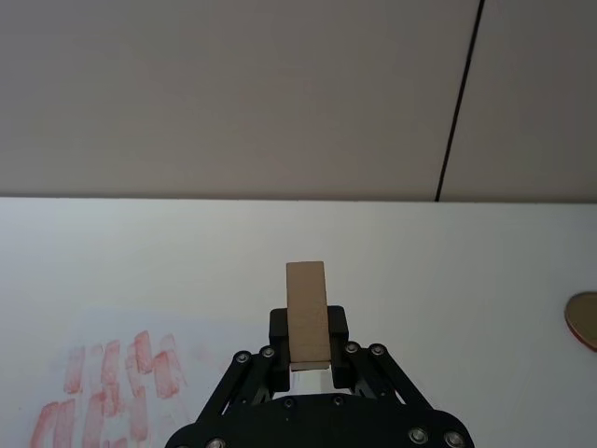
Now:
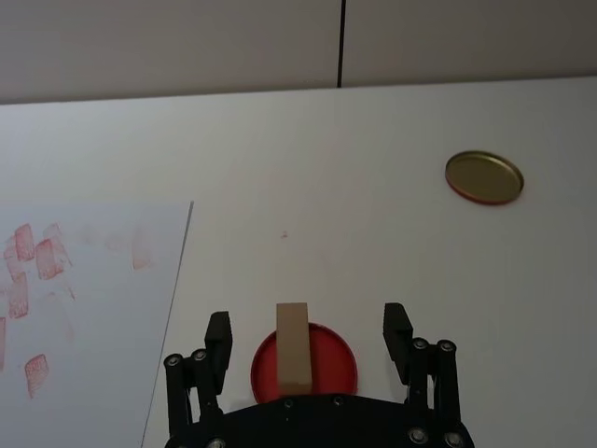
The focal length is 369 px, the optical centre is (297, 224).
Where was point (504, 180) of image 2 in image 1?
out of view
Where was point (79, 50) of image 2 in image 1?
[196, 159]
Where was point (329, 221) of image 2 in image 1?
[441, 361]
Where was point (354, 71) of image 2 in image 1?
[451, 185]
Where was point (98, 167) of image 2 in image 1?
[208, 276]
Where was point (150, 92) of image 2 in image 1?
[251, 195]
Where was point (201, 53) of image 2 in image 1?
[304, 165]
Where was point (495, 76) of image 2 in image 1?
out of view
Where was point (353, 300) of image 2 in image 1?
out of view
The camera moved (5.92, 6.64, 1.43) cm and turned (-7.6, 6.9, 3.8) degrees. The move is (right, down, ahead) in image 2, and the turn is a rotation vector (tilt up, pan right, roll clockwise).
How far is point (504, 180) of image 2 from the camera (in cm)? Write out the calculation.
In image 1: out of view, so can't triangulate
Depth ≈ 32.7 cm
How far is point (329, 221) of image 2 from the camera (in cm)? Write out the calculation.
In image 1: (441, 361)
Lens distortion: small
With the camera's turn undone = (441, 361) rotated by (7.6, -6.9, -3.8) degrees = (394, 296)
Shift in y = 296 − 221 = 75 px
Pixels from centre = 296 − 224 = 72 px
Depth = (focal length × move down − pixels from centre × move ahead) ÷ shift = (369 × 6.64 − 72 × 1.43) ÷ 75 = (2450.16 − 102.96) ÷ 75 = 2347.2 ÷ 75 = 31.3 cm
